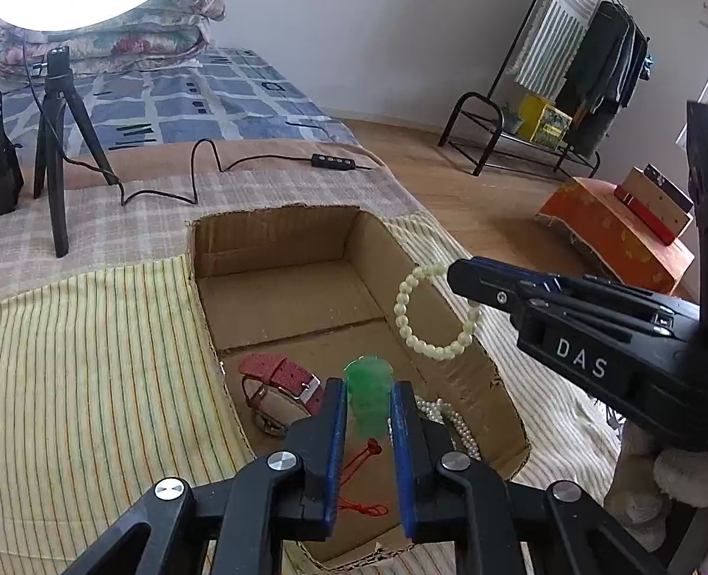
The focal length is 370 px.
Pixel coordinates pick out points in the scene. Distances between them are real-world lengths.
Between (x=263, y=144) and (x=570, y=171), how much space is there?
300.9cm

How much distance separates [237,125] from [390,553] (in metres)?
0.670

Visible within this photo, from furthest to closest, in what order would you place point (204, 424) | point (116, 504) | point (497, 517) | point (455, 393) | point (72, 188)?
point (72, 188) → point (455, 393) → point (204, 424) → point (116, 504) → point (497, 517)

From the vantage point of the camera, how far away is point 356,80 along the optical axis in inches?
64.27

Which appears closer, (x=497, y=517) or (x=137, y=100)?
(x=497, y=517)

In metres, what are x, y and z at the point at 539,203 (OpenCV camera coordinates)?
(1.005, -0.464, 1.780)

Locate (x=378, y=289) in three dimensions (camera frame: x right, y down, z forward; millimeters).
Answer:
(22, 2, 338)

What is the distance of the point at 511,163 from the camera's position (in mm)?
2140

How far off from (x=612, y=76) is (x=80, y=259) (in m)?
2.413

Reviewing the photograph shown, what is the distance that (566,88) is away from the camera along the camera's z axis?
5.978ft

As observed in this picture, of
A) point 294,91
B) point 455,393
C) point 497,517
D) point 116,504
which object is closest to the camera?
point 497,517

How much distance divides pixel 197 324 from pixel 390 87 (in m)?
1.854

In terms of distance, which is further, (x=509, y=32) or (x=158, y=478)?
(x=509, y=32)

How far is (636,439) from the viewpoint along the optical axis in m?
0.103

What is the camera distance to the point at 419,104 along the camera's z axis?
1894 mm

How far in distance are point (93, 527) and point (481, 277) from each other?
0.263 metres

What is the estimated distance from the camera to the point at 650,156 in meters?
2.064

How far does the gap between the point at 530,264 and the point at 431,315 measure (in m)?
1.117

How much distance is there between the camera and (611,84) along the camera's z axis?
1.478 m

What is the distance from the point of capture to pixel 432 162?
5.449 feet

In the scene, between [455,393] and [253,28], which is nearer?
[455,393]

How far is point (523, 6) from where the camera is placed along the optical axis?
1.548 m

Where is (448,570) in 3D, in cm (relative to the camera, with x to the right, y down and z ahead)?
(6.2, 18.9, 18.4)
